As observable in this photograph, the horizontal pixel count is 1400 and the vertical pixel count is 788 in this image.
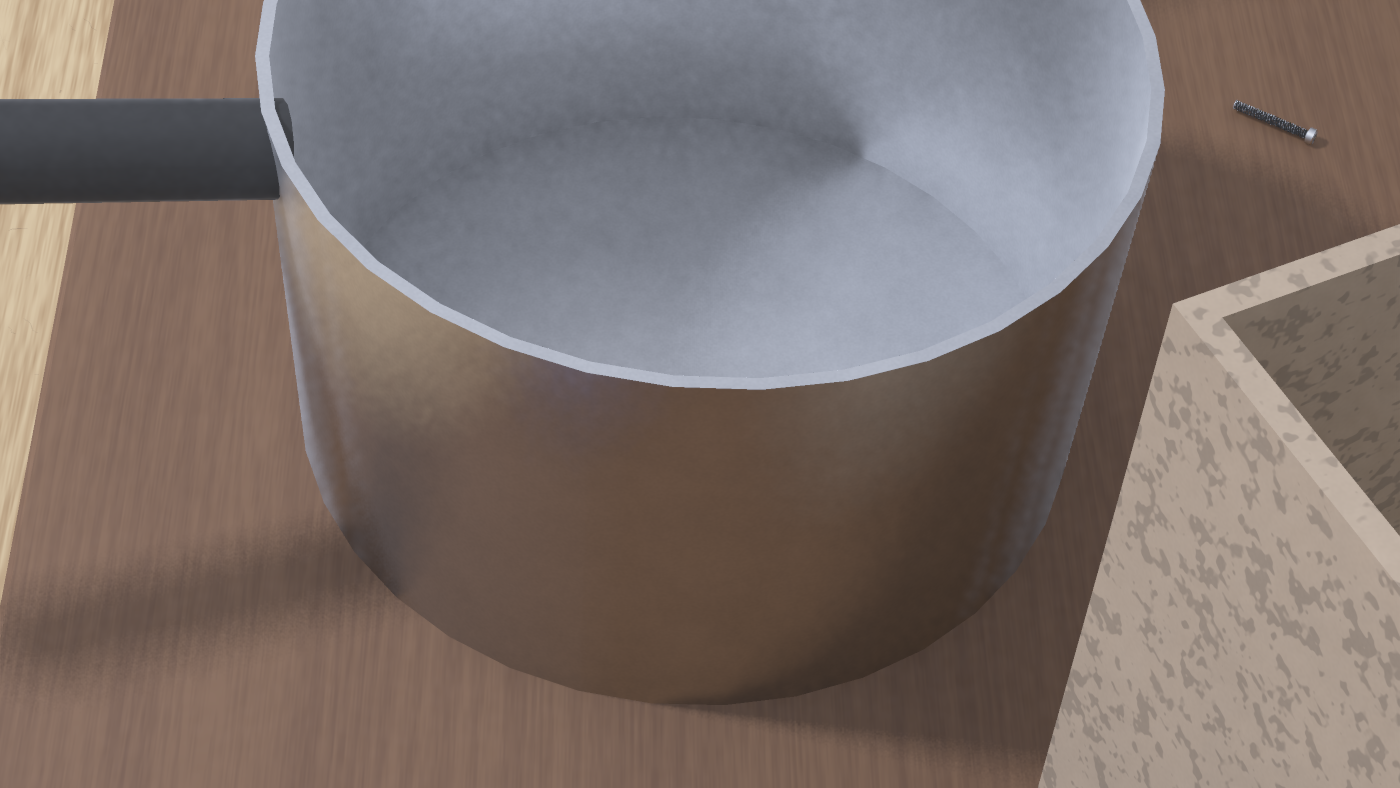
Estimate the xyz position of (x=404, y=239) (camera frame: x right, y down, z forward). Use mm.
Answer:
(-77, -40, 703)

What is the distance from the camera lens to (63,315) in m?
0.684

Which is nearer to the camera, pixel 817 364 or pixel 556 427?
pixel 556 427

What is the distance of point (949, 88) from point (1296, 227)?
108 mm

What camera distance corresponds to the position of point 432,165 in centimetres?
71.2

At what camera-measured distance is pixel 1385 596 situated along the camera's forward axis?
37.7 centimetres

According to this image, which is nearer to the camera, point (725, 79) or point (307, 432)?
point (307, 432)

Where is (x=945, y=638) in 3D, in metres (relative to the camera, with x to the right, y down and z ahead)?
(0.058, 0.058, 0.634)

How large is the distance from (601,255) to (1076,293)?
0.177 metres

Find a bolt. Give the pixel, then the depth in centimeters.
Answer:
(1277, 122), 75.2 centimeters

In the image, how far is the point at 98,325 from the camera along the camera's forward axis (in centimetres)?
68.3

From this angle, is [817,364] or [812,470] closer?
[812,470]

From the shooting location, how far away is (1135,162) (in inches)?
23.50

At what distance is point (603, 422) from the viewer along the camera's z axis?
0.540 metres

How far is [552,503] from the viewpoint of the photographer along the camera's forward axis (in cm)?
56.6

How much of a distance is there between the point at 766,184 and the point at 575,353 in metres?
0.080

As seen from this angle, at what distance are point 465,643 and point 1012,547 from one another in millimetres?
130

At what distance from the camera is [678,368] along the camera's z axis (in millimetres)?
679
